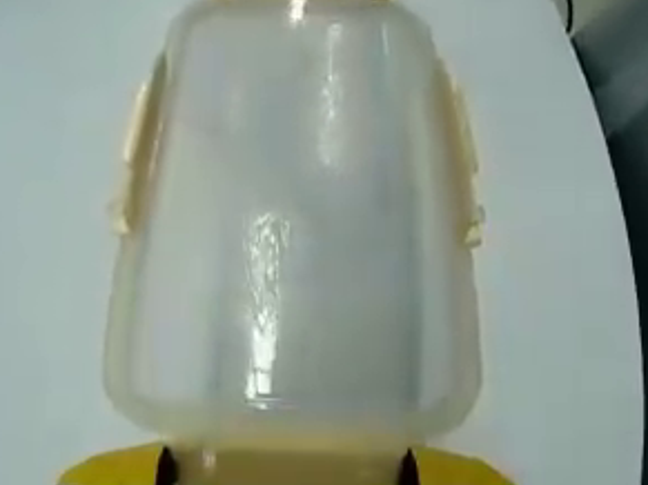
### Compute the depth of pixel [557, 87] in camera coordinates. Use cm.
31.4 cm.

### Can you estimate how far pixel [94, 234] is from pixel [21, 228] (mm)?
65 mm.

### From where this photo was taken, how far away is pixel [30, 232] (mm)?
284 mm.

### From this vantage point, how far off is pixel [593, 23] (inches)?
12.4 in.

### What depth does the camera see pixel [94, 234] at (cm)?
28.2 cm.

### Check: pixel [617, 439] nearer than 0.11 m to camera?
No.

